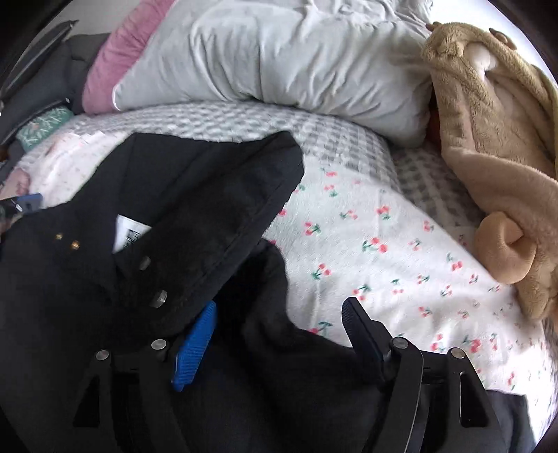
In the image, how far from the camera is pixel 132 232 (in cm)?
14.1

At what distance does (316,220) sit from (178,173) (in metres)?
0.128

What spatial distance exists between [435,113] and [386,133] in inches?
4.63

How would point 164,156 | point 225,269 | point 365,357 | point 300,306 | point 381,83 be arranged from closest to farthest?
point 365,357 < point 225,269 < point 300,306 < point 164,156 < point 381,83

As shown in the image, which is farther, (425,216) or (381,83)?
(381,83)

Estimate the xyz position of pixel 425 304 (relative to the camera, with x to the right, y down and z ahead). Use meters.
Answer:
(0.100, 0.042, 0.119)

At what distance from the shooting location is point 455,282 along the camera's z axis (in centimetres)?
12.3

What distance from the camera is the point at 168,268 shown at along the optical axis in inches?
3.96

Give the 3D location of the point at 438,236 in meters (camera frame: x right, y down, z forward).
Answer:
(0.127, -0.006, 0.139)

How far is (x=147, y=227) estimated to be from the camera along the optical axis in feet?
0.480

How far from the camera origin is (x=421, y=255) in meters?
0.133

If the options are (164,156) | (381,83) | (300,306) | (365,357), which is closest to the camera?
(365,357)

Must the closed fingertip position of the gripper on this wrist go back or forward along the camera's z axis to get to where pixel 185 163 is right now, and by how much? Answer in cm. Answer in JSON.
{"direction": "forward", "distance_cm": 4.8}

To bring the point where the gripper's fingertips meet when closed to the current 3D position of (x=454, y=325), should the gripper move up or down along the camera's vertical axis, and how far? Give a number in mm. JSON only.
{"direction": "down", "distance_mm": 22}

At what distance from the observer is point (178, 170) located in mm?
172

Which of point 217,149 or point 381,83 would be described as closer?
point 217,149

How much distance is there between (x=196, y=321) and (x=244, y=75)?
43.0 cm

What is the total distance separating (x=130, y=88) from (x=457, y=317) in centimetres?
71.7

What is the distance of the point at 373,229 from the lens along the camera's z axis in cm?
14.3

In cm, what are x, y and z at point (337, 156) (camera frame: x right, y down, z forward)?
(7.2, -10.8, 24.6)

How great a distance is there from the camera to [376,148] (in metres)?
0.301

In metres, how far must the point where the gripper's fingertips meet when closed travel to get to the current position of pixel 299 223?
0.055

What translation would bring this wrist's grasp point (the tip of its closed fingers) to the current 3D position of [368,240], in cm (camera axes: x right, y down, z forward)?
(6.0, -3.8, 1.1)

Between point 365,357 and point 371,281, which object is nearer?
point 365,357

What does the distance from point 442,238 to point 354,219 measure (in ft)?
0.260

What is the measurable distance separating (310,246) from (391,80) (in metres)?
0.374

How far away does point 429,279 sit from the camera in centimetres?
12.6
